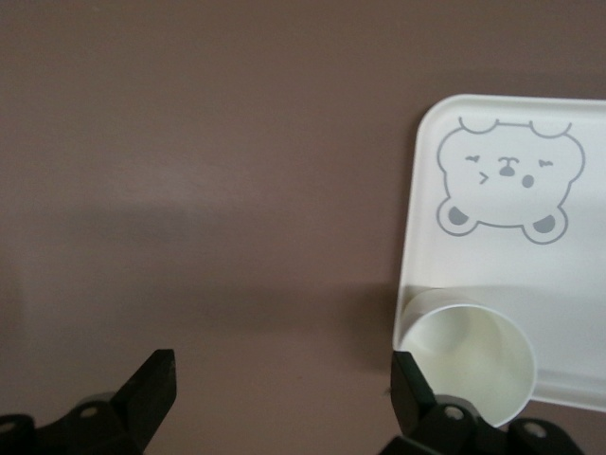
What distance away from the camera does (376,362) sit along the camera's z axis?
0.304 meters

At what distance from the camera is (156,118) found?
322 millimetres

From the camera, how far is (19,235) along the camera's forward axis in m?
0.356

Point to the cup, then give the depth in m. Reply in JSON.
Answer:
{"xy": [469, 364], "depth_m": 0.278}

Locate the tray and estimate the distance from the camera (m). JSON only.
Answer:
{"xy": [492, 266], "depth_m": 0.280}

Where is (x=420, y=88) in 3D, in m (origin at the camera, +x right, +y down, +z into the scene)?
(0.089, -0.111, 0.283)

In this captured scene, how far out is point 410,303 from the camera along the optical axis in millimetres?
287

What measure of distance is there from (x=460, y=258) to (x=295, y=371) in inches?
6.55

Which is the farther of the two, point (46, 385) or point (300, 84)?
point (46, 385)

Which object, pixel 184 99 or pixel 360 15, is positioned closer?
pixel 360 15

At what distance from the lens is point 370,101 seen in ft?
0.951

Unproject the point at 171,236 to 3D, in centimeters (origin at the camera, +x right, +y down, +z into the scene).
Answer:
(-12.0, 0.4, 32.8)

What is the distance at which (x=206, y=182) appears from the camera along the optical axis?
1.045ft

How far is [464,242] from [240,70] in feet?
0.751

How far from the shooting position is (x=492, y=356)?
0.250 metres

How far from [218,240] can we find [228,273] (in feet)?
0.100

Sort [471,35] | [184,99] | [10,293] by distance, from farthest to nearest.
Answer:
[10,293] > [184,99] > [471,35]

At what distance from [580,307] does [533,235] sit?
0.210ft

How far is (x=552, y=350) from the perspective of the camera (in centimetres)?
27.8
